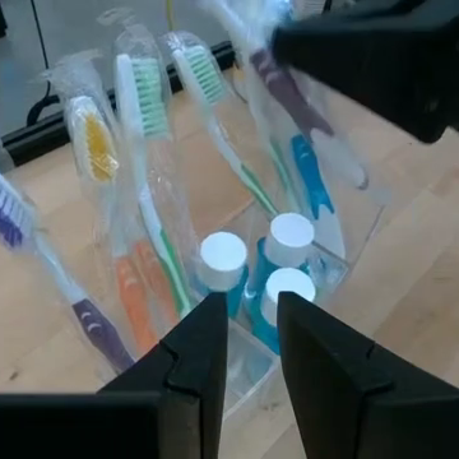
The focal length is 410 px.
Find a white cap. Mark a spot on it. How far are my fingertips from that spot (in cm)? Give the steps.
Where the fingertips would meet: at (249, 305), depth ≈ 11.0 cm
White cap: at (223, 250), depth ≈ 20.1 cm
Forward = object depth - fingertip depth = 20.1 - 11.0 = 9.1 cm
Right of the fingertips ≈ -0.4 cm
Down from the fingertips ≈ -1.1 cm
Total distance = √(forward² + right² + down²) = √(9.1² + (-0.4)² + (-1.1)²) = 9.2 cm
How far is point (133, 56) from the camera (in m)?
0.159
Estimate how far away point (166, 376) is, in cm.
6.3
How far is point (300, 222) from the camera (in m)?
0.210
